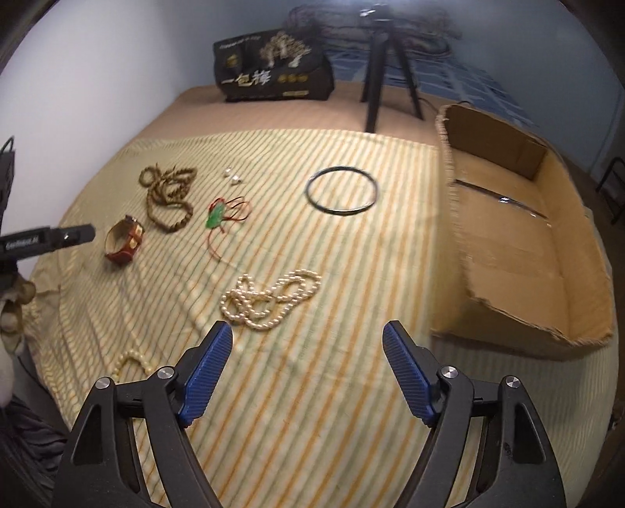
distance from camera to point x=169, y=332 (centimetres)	16.2
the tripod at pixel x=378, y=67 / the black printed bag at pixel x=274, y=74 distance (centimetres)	20.6
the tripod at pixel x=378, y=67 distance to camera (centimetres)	23.0
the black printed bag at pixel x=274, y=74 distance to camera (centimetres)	33.8
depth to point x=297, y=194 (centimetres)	22.5
